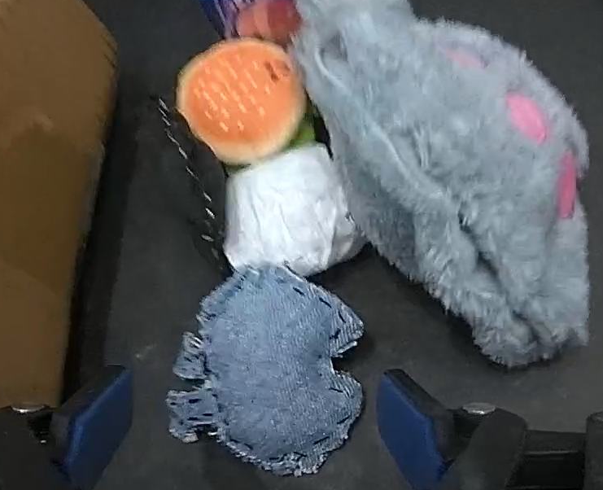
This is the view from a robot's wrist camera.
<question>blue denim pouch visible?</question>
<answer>yes</answer>
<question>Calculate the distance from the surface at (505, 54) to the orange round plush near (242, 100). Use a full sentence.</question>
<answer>The actual distance between the surface at (505, 54) and the orange round plush near (242, 100) is close to 90 millimeters.</answer>
